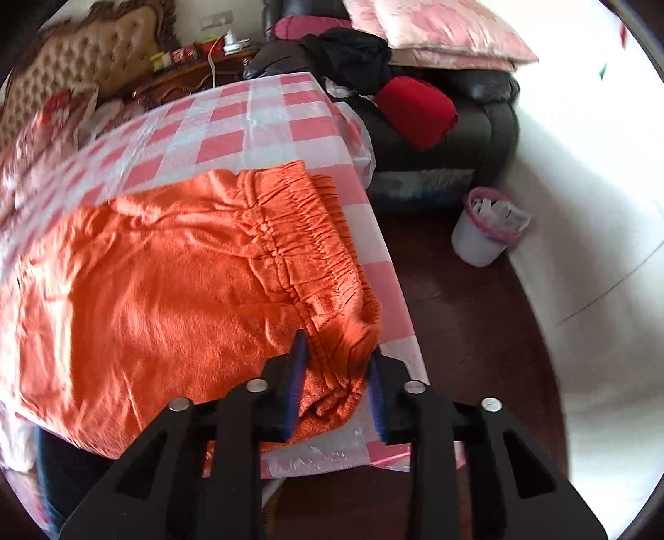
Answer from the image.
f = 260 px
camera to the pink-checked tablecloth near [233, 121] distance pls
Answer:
approximately 0.284 m
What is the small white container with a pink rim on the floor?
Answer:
It looks like a small trash bin with a liner in it.
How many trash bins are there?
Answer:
There is one trash bin.
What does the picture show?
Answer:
A black gripper is at the elastic waistband of an orange garment lying on a checked table in a room with a bed and a black leather seat.
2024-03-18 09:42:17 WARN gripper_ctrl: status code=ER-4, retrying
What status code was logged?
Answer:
ER-4
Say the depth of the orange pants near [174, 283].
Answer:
approximately 0.144 m
